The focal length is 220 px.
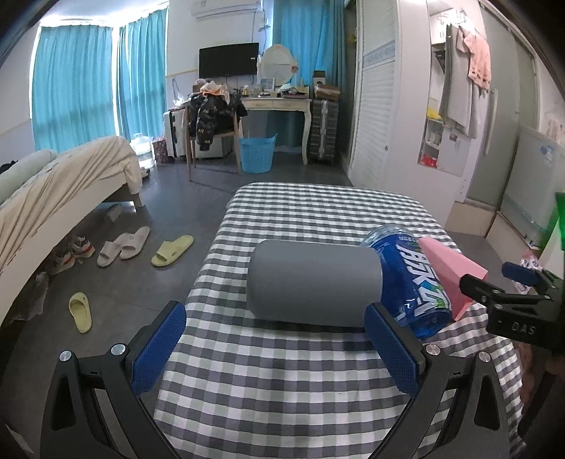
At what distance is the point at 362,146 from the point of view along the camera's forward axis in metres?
1.49

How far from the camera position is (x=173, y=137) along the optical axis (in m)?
2.18

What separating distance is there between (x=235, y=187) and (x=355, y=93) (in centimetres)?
148.5

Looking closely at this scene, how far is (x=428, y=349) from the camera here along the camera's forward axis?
0.06 meters

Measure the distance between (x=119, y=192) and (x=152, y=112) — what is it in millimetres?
1992

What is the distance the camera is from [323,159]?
217.1 centimetres

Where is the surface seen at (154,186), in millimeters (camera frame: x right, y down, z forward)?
(-1125, -518, 1759)

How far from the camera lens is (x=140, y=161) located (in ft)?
6.97

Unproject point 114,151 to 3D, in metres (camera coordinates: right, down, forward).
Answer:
(-1.014, -0.572, 1.014)

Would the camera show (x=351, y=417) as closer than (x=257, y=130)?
Yes

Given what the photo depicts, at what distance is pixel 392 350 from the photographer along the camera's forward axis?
7.3 centimetres

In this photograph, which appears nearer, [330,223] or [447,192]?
[330,223]

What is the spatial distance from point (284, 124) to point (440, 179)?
1.85m

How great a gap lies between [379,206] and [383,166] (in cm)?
92.6

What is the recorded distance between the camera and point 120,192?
1270 millimetres

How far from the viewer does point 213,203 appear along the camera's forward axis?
1453 mm

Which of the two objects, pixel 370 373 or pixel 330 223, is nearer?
pixel 370 373

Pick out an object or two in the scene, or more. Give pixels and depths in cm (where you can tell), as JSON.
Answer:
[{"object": "blue basket", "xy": [258, 155], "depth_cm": 180.8}, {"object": "bed", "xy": [53, 190]}, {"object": "grey cup", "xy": [314, 282], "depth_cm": 15.3}, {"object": "checked tablecloth", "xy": [283, 371], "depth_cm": 15.3}]
